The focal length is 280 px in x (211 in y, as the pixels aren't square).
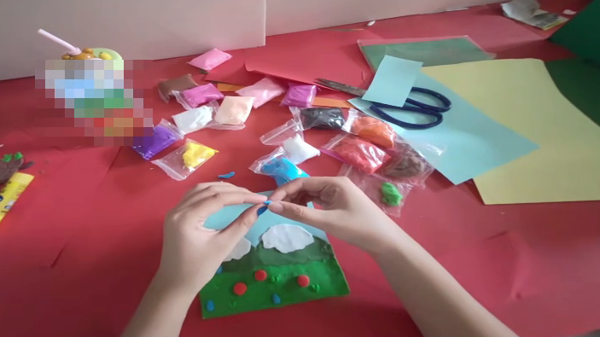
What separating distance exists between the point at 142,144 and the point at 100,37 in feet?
0.855

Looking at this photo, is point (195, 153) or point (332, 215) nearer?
point (332, 215)

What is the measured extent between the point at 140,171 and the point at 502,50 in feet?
2.185

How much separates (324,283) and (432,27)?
2.024 ft

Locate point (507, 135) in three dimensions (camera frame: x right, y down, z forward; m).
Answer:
(0.275, -0.064, 0.433)

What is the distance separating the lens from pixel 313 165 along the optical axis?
396mm

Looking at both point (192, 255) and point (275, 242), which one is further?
point (275, 242)

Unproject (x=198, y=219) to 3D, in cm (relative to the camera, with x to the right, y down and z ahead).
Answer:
(-8.4, 5.6, 23.4)

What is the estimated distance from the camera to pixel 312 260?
0.344 metres

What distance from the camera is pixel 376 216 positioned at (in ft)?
0.896

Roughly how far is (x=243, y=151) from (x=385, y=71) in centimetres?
30.2

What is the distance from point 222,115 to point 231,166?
107mm

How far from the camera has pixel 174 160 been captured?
36.1cm

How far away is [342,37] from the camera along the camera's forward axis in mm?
516

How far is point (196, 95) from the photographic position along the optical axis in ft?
1.315

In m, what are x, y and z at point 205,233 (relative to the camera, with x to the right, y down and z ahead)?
(-0.080, 0.071, 0.241)

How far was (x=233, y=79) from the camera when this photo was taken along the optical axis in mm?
451

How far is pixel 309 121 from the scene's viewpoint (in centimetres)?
40.0

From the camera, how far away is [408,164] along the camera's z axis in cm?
38.7

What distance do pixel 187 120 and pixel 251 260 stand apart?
26.0cm
